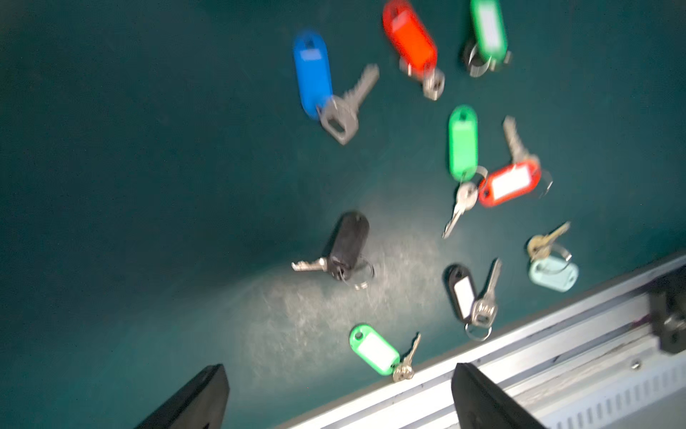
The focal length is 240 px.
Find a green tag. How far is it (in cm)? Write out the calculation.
Location: (370, 346)
Edge pixels: (364, 360), (383, 338)
Size in pixels = sqrt((383 - 364)**2 + (360 - 338)**2) = 29 px
True size ~ 2.2 cm
Depth = focal length * true size / size in pixels = 240 * 2.2 / 29 = 18.2 cm
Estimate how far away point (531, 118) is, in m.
0.19
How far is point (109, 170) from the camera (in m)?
0.15
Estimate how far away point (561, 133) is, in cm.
19.3
